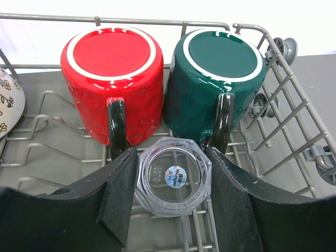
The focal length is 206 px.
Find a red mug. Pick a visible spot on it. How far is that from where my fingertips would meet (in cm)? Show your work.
Where the fingertips would meet: at (171, 152), depth ≈ 14.9 cm
Red mug: at (113, 84), depth ≈ 14.9 cm
Ahead = object depth - fingertip depth = 14.9 - 14.9 = 0.0 cm
Right of the fingertips ≈ -4.3 cm
Down from the fingertips ≈ -5.0 cm
Total distance = √(ahead² + right² + down²) = √(0.0² + (-4.3)² + (-5.0)²) = 6.6 cm
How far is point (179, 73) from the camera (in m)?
0.169
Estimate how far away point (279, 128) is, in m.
0.189
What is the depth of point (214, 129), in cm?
16.5
